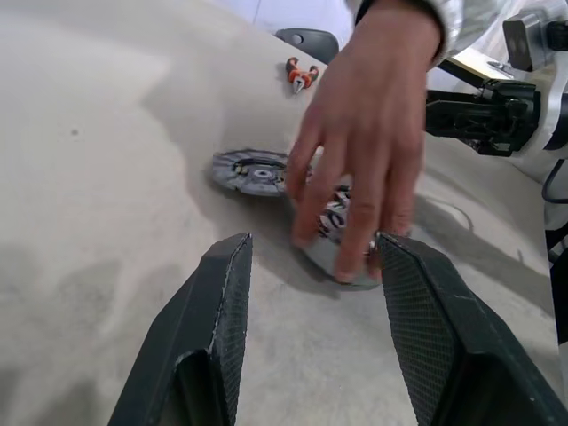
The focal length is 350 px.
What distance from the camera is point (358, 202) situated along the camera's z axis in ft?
0.640

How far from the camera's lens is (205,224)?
0.709 ft

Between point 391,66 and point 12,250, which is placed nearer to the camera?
point 12,250

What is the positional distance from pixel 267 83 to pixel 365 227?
32.8 centimetres

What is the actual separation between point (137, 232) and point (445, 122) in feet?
0.761

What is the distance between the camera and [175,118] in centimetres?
30.6

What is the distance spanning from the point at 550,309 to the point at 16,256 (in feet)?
1.155

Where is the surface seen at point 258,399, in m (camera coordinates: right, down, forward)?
(-0.010, 0.079, 0.144)

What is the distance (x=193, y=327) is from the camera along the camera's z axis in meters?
0.064

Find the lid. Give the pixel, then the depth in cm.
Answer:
(253, 171), 25.4 cm

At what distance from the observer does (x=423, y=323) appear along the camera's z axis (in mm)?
72

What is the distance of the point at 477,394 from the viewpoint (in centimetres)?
6.0

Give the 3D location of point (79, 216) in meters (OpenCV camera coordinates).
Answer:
(-0.112, 0.003, 0.189)

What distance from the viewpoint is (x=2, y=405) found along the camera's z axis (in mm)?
117

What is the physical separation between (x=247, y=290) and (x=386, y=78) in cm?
15.9

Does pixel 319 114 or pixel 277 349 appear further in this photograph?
pixel 319 114

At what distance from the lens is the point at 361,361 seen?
174 millimetres
